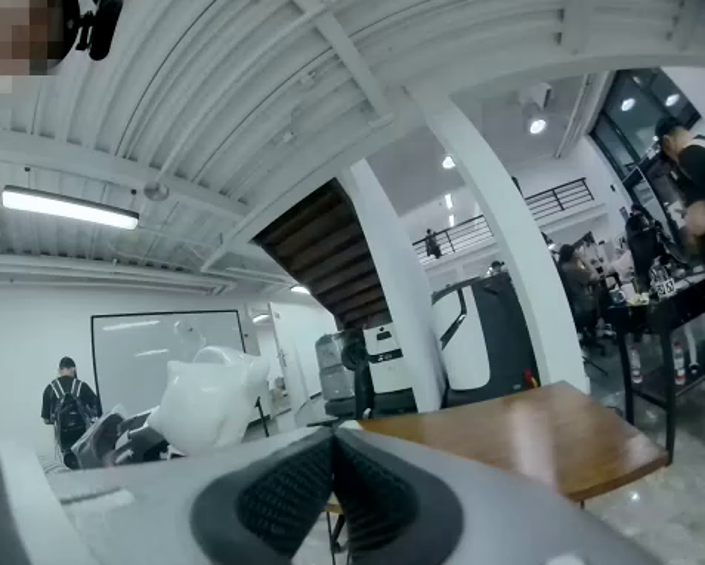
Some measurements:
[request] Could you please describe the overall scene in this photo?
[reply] This is a bright indoor workspace with white walls, a white ribbed ceiling and several white beams or columns. A wooden tabletop is in front of the gripper, with a dark staircase and some large white and grey equipment behind it. A few people are around the room, including some near a cluttered black desk on the right.
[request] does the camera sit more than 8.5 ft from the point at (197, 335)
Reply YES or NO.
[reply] NO
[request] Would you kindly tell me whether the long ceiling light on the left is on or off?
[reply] It is on
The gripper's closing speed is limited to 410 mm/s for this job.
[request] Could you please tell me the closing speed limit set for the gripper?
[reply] 410 mm/s
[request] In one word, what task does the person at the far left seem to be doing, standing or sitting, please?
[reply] Standing
